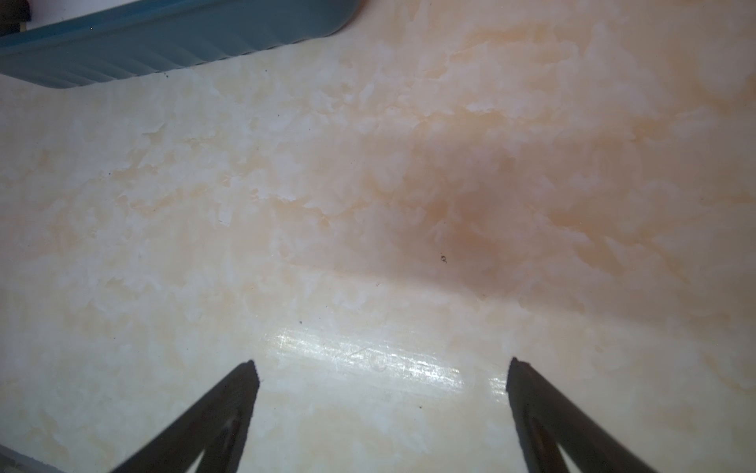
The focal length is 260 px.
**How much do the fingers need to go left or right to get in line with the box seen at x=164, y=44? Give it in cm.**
15.7 cm to the left.

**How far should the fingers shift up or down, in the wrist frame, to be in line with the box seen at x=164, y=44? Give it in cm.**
11.6 cm up.

